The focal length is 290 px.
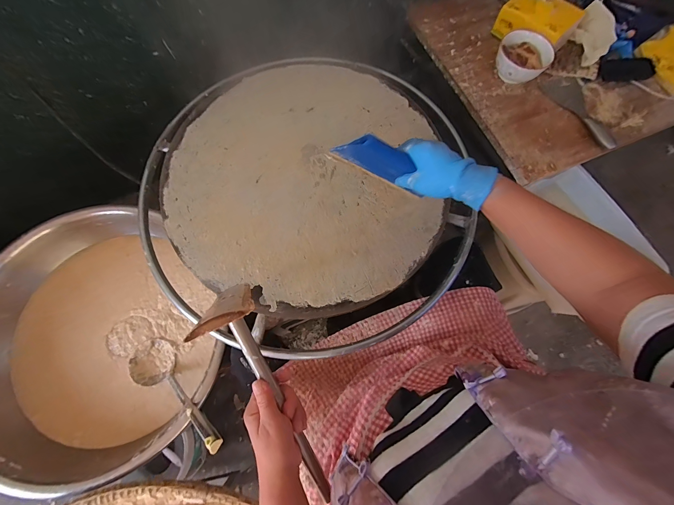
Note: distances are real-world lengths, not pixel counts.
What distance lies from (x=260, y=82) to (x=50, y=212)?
38.48 inches

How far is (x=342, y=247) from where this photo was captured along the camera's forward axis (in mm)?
544

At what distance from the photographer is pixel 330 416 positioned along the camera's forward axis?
508 mm

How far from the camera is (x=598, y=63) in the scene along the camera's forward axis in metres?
0.708

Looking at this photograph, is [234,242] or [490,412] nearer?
[490,412]

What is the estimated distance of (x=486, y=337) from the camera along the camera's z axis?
1.779ft

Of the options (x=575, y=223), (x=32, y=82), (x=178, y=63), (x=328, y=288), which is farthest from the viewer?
(x=178, y=63)

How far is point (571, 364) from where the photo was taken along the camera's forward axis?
996mm

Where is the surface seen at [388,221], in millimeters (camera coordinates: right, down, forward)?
(100, -60, 558)

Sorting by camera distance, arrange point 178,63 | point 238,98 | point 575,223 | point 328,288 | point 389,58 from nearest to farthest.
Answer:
point 575,223
point 328,288
point 238,98
point 178,63
point 389,58

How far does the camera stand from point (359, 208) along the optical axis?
0.569m

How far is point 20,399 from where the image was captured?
2.209 feet

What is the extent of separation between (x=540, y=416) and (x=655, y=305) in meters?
0.155

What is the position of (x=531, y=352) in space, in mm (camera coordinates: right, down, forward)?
(699, 360, 1029)

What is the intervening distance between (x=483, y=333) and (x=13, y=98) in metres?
1.249

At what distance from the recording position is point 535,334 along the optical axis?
1.088 metres

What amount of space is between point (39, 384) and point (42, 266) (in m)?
0.291

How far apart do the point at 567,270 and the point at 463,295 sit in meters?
0.255

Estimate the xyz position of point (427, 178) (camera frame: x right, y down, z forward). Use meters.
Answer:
(0.125, -0.101, 0.394)

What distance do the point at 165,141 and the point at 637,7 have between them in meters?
1.218

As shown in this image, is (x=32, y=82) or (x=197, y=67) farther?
(x=197, y=67)

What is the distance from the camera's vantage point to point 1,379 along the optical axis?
2.190 ft

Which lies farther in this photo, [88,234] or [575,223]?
[88,234]
